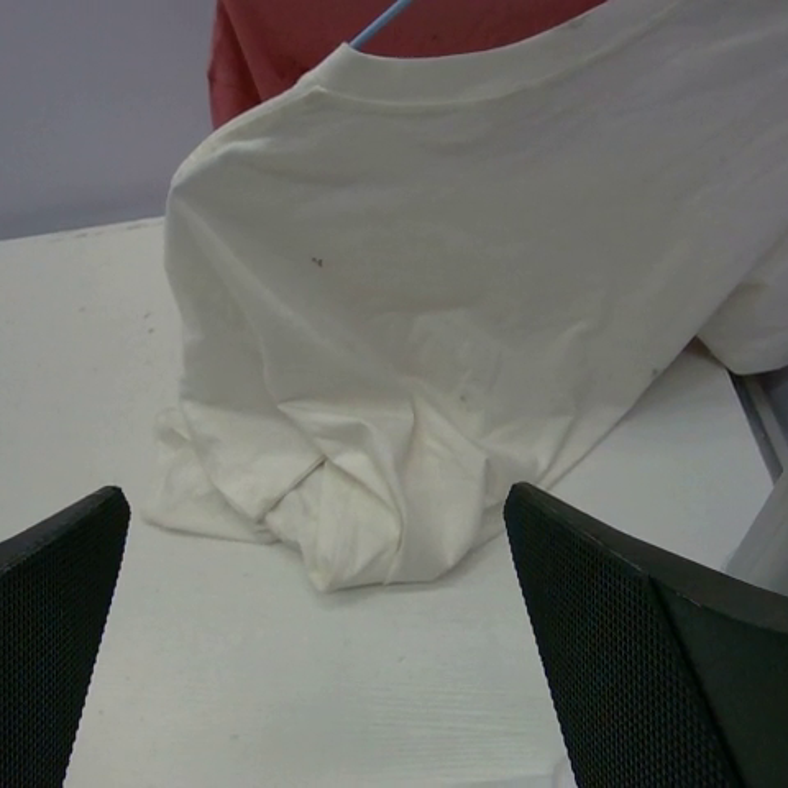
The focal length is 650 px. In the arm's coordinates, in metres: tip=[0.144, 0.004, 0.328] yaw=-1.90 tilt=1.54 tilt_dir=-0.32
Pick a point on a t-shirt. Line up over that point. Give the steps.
T-shirt: pixel (473, 314)
Where the gripper would land: (432, 743)
Offset right in the image: about 0.064 m
Offset up in the image: about 0.249 m
Image right, in the arm's axes = (cos(yaw), sin(yaw)) = (cos(-1.90), sin(-1.90)) = (-0.323, -0.946)
Image up, in the arm's axes = (-sin(yaw), cos(yaw)) = (0.946, -0.323)
Move = offset right * image right + offset up * image up = 0.064 * (-0.323, -0.946) + 0.249 * (0.946, -0.323) = (0.215, -0.141) m
Target = tip + move = (0.144, 0.004) + (0.215, -0.141) = (0.359, -0.137) m
Distance to move = sqrt(0.215^2 + (-0.141)^2) = 0.257 m
Lined up before moving (within 0.02 m)? 0.257 >= 0.02, so no
